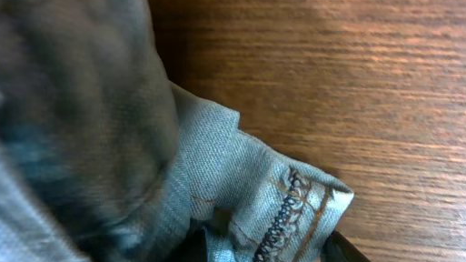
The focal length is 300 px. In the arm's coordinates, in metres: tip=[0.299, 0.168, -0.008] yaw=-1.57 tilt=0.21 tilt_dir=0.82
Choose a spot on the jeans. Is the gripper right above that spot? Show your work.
Jeans: pixel (292, 214)
Going straight down, the gripper lands at: (270, 243)
Error right in the picture ≈ 0.007 m
Error up in the picture ≈ 0.012 m
Picture right, in the arm's axes = (cos(yaw), sin(yaw)) = (cos(-1.57), sin(-1.57)) = (0.001, -1.000)
Picture up, in the arm's axes = (-sin(yaw), cos(yaw)) = (1.000, 0.001)
Move = error right × picture right + error up × picture up = 0.007 × (0.001, -1.000) + 0.012 × (1.000, 0.001) = (0.012, -0.007) m
Target = tip + move = (0.299, 0.168) + (0.012, -0.007) = (0.311, 0.161) m
Distance to move = √(0.012² + (-0.007)²) = 0.014 m
Lined up (within 0.02 m)? 0.014 < 0.02, so yes
